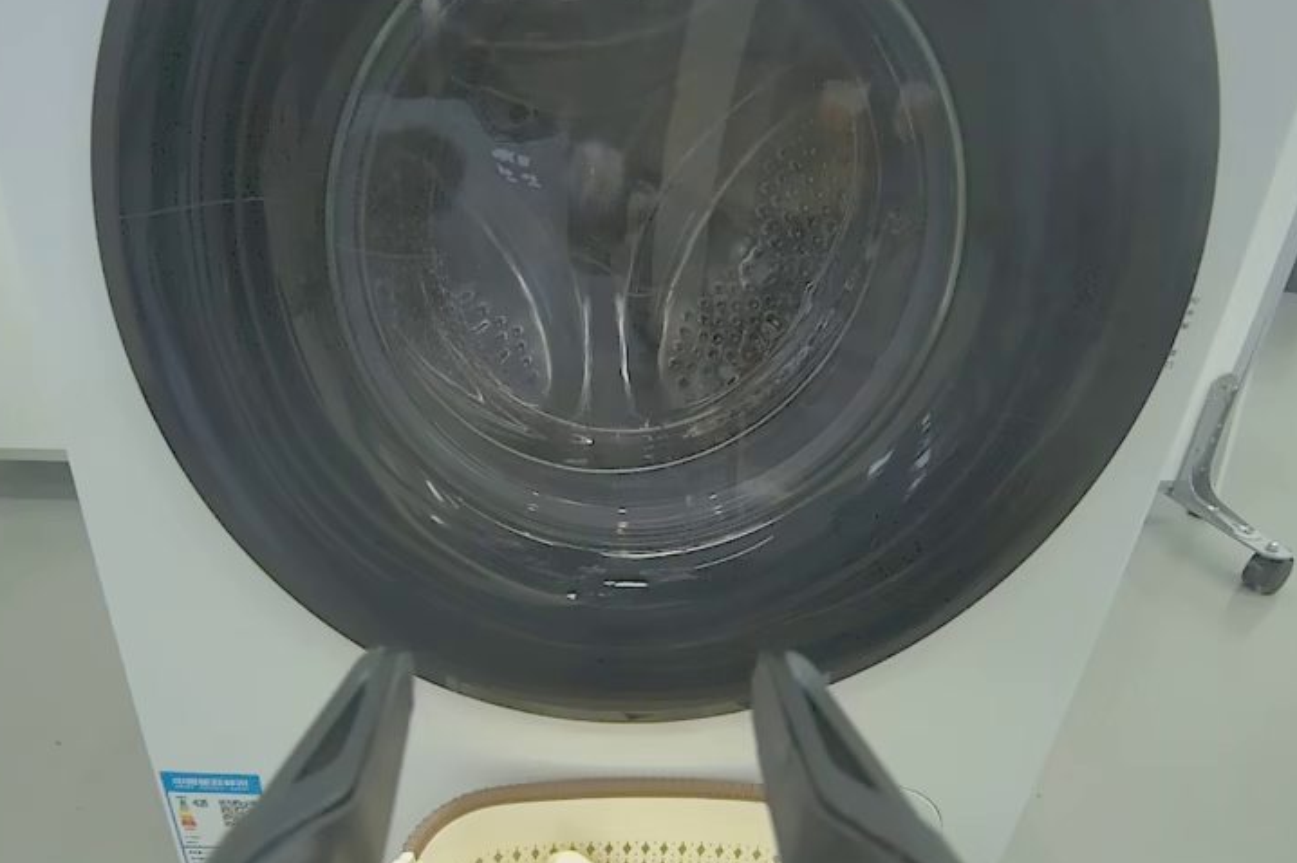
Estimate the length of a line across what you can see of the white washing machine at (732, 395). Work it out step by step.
Actual size ~ 57.0 cm
Edge pixels: (55, 395), (1187, 395)
Size in the image = 1187 - 55 = 1132 px
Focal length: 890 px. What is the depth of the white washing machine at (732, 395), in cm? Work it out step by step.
Depth = focal length * actual size / size in the image = 890 * 57.0 / 1132 = 44.8 cm
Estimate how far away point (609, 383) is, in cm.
48.7
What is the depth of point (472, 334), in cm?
46.5
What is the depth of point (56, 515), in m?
1.148
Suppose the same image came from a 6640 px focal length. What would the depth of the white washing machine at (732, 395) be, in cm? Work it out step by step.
Depth = focal length * actual size / size in the image = 6640 * 57.0 / 1132 = 334.3 cm
